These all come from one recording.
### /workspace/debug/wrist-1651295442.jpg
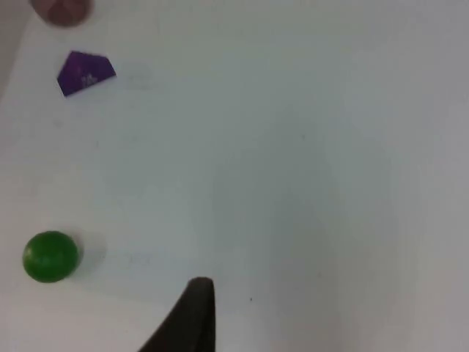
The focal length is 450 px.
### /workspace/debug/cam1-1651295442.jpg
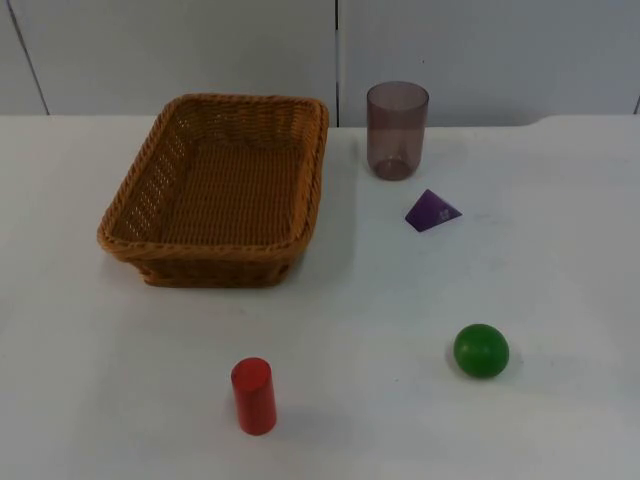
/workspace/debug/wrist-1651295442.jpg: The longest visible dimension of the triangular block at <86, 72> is 5.7 cm.
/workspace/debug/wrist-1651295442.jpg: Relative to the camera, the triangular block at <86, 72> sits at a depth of 47.5 cm.
